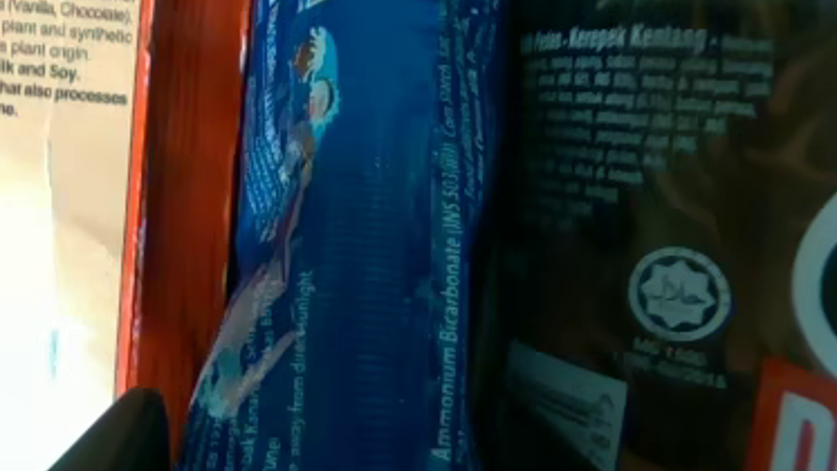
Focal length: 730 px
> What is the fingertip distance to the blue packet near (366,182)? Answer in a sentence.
Distance is 3.7 centimeters.
